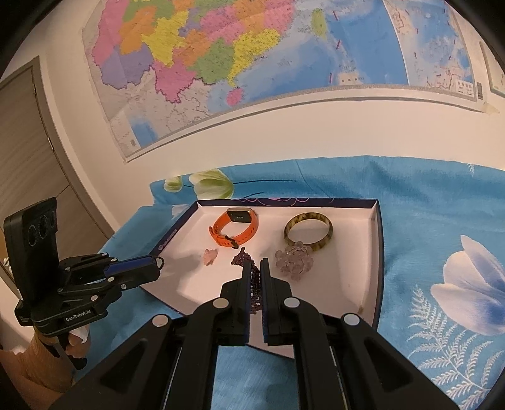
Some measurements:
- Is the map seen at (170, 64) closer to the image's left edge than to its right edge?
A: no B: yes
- B
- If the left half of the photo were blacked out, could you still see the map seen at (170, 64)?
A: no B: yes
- A
